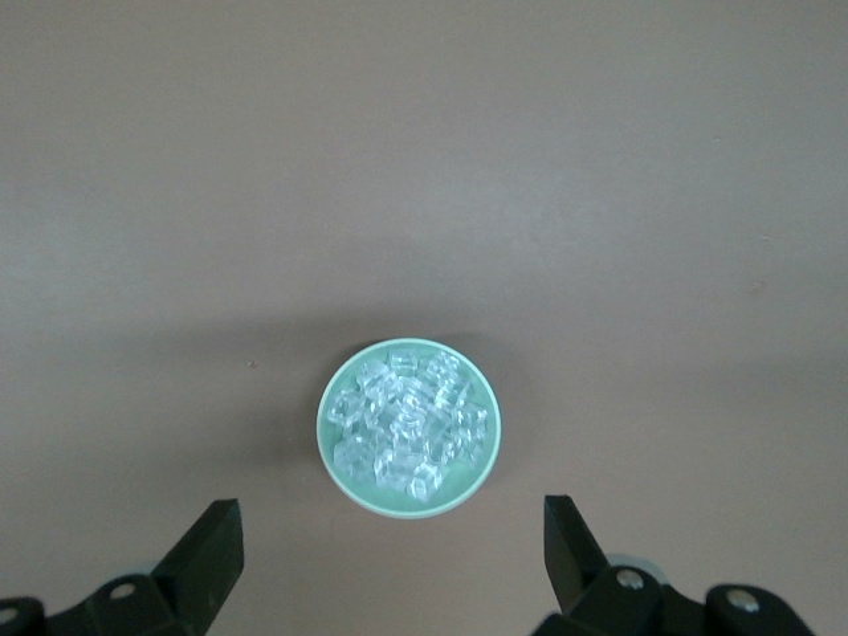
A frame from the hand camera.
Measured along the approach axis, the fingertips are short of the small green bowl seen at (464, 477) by 21.4 centimeters.
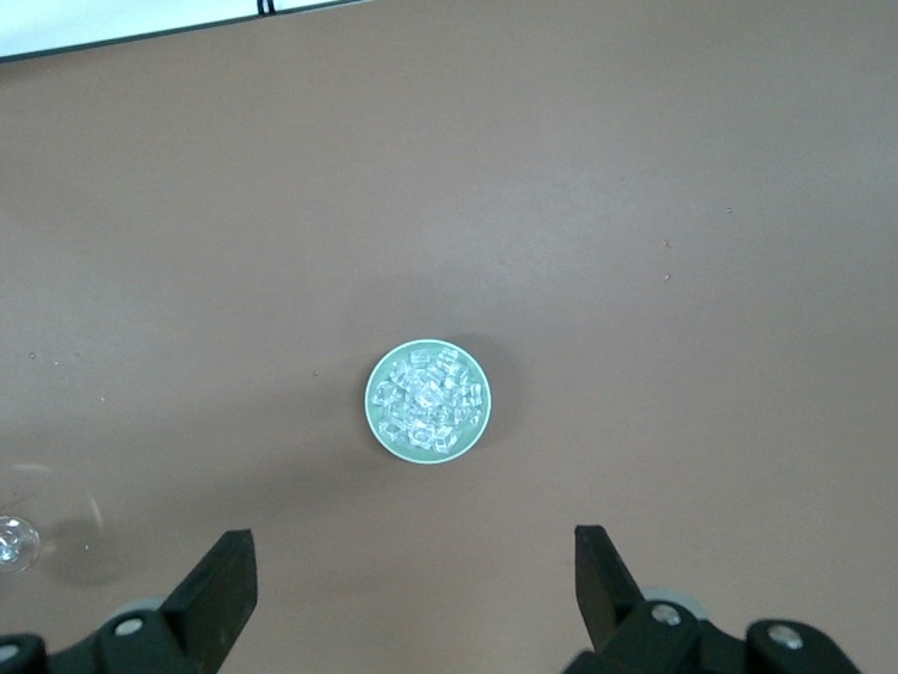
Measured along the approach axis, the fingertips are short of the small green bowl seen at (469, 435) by 41.6 centimeters.
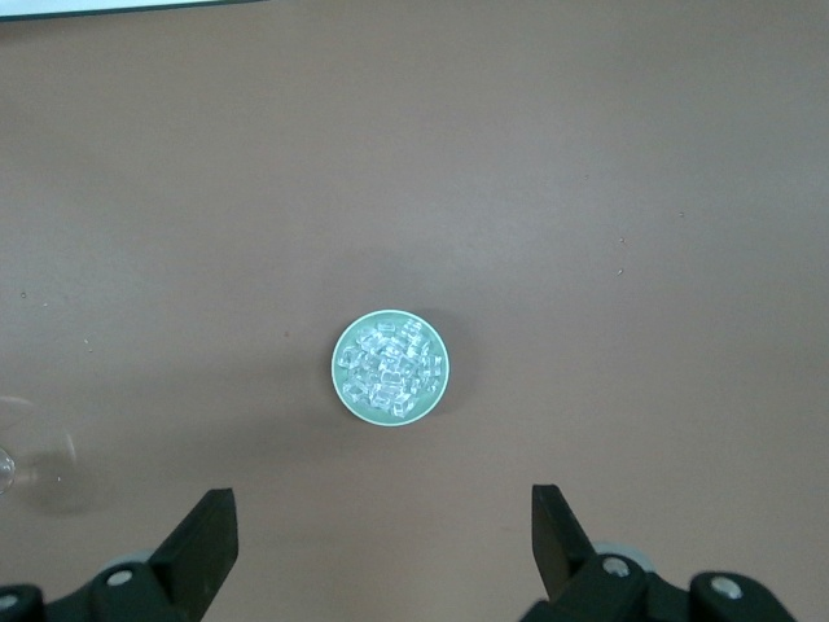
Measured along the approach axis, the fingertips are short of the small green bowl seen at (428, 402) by 41.0 centimeters.
